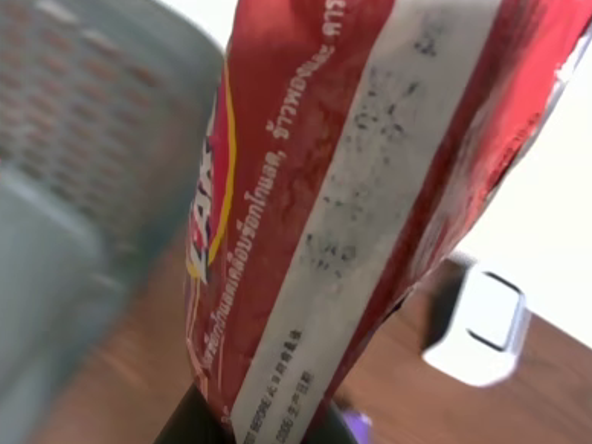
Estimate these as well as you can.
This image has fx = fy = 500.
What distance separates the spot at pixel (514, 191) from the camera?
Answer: 60.7 centimetres
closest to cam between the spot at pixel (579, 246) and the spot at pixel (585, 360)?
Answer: the spot at pixel (579, 246)
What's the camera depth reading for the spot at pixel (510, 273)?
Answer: 71.5 centimetres
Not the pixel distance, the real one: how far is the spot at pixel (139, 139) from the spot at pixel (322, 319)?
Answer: 32.6 centimetres
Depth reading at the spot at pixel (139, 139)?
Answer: 35.6 centimetres
